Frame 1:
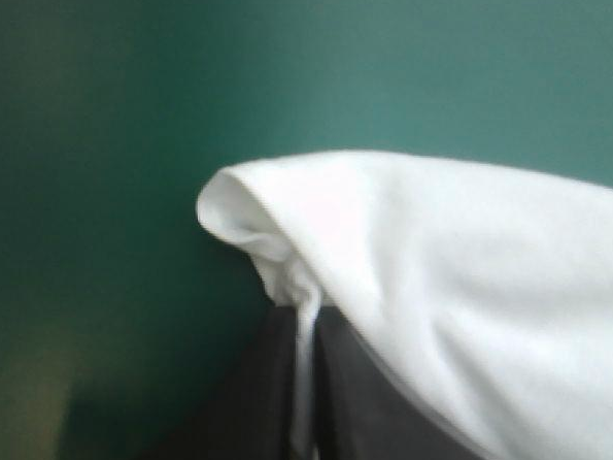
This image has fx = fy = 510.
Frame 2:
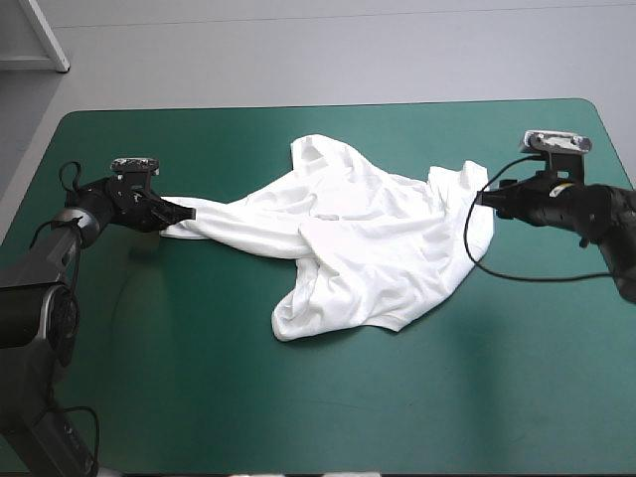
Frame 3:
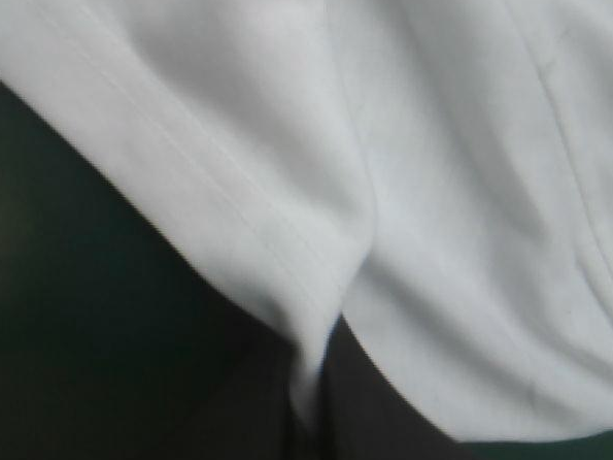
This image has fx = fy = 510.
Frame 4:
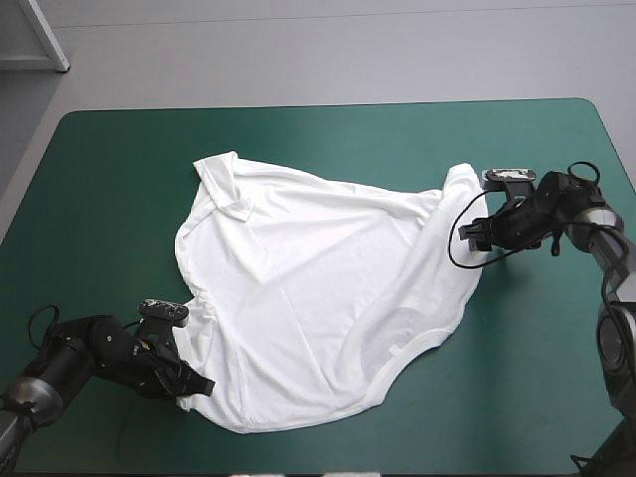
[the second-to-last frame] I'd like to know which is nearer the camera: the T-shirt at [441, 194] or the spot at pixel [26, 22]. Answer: The spot at pixel [26, 22]
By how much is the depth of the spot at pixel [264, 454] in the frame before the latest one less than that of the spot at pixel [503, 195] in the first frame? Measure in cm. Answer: 4.2cm
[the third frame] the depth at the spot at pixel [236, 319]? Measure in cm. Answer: 11.6cm
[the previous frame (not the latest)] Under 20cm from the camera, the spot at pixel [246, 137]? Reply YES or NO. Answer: YES
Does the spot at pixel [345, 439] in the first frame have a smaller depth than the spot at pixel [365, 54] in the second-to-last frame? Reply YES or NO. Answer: YES
